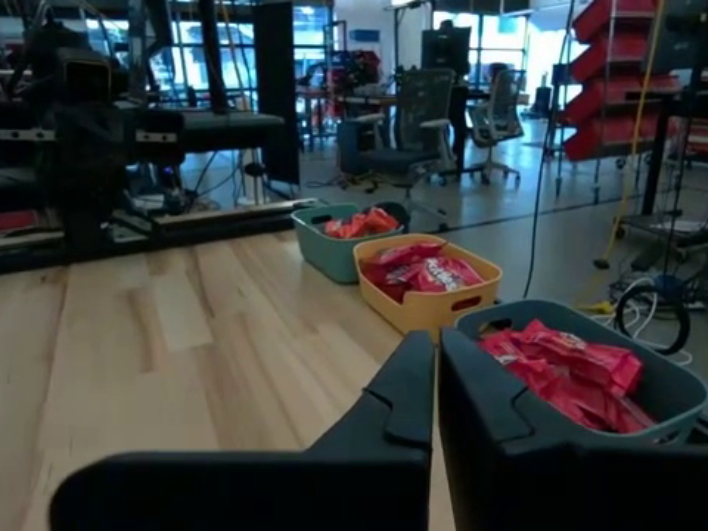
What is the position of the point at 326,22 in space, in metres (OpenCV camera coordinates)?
(-0.253, -2.289, 4.538)

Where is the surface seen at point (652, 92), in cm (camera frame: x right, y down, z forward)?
(196.7, -114.1, 305.4)

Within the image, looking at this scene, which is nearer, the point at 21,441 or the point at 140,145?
the point at 21,441

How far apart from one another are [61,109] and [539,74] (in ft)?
15.86

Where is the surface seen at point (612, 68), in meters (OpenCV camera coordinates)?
(1.881, -1.430, 3.387)

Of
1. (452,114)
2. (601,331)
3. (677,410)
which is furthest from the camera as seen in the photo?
(452,114)

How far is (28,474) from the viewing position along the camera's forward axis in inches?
12.38

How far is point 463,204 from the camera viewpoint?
403.9 cm

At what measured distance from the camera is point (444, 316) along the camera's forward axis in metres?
0.42

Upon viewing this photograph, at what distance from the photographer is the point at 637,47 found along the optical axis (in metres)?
3.31

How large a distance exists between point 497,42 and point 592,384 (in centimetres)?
489.7

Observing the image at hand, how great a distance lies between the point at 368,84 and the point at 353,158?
1.22 metres

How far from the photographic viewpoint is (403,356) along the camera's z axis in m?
0.09

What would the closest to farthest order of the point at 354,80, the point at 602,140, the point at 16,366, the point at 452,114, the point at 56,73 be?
the point at 16,366 < the point at 56,73 < the point at 602,140 < the point at 452,114 < the point at 354,80

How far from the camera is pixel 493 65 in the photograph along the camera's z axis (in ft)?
14.59

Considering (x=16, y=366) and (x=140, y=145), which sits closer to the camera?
(x=16, y=366)

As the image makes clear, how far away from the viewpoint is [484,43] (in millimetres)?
4512

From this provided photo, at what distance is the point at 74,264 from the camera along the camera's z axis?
2.207 ft

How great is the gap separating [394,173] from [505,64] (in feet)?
5.54

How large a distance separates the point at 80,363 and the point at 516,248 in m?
2.88

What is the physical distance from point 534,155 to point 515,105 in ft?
2.38

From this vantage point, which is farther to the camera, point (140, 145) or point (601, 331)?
point (140, 145)

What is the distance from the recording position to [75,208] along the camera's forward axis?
0.66 metres
